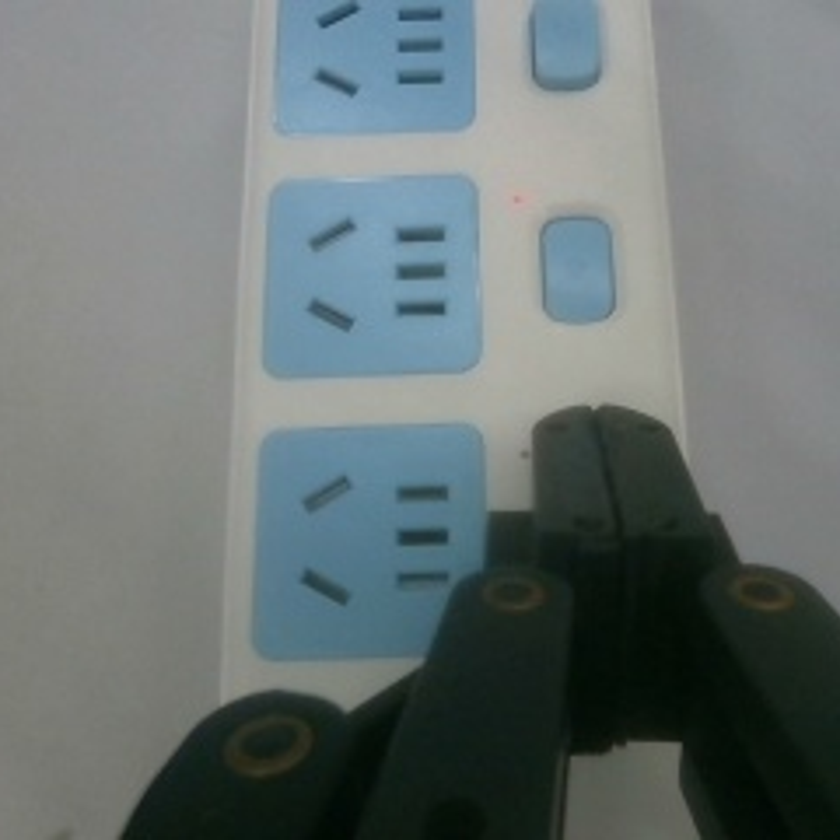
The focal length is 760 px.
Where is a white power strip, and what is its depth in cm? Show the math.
Pixel: (460, 260)
Edge pixels: (239, 345), (676, 358)
Size in pixels = sqrt((676 - 239)**2 + (358 - 345)**2) = 437 px
Real size ~ 6.9 cm
Depth = focal length * real size / size in pixels = 760 * 6.9 / 437 = 12.0 cm
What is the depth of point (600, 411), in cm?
11.5
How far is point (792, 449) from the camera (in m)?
0.147
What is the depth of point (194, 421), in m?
0.147
